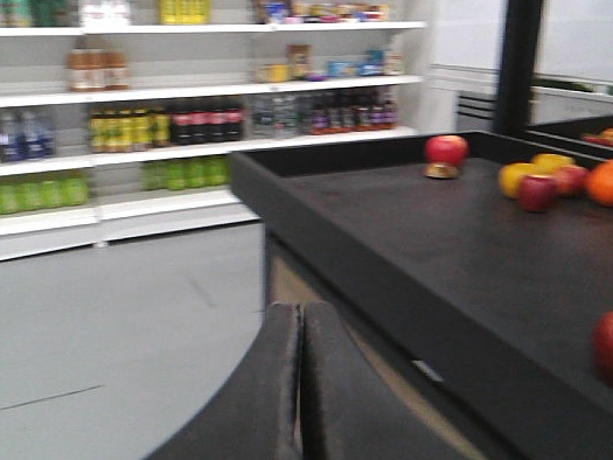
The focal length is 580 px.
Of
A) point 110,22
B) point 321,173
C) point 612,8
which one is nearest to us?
point 321,173

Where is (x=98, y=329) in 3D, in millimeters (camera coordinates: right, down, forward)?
(-735, 353, 2063)

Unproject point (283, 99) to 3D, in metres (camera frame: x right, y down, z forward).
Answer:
(-0.128, -0.708, 3.106)

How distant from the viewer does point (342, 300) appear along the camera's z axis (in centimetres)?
99.5

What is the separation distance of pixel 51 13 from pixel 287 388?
3.040 meters

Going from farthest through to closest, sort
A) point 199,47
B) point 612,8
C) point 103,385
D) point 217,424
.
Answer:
1. point 199,47
2. point 612,8
3. point 103,385
4. point 217,424

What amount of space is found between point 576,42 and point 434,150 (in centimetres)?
104.1

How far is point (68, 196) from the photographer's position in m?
2.857

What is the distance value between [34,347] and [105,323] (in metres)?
0.240

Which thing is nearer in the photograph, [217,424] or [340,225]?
[217,424]

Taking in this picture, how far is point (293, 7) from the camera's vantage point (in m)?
3.097

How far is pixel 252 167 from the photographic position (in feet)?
3.847

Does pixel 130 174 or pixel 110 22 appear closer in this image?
pixel 110 22

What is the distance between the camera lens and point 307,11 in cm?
313.6

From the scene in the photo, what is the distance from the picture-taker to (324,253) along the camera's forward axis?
0.904 m

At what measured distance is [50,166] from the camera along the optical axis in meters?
2.658

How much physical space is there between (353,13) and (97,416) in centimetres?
241.8

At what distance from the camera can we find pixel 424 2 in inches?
131.08

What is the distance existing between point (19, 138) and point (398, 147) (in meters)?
1.950

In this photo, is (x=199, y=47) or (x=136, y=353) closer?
(x=136, y=353)

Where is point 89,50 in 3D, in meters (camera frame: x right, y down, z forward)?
(-1.034, -0.854, 2.714)

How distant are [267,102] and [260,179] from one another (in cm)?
211.8

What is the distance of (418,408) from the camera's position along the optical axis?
827 millimetres
